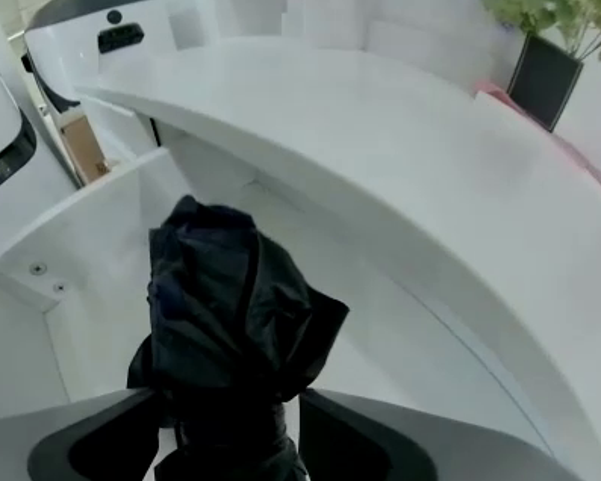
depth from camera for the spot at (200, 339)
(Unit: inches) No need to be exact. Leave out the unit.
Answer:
3
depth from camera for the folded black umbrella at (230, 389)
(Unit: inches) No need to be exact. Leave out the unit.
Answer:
3
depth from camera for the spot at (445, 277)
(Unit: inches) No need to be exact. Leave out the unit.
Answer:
3
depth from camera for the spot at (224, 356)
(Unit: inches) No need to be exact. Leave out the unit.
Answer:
3
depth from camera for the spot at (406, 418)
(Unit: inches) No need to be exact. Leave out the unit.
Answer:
3
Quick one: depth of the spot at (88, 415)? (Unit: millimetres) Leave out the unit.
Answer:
42
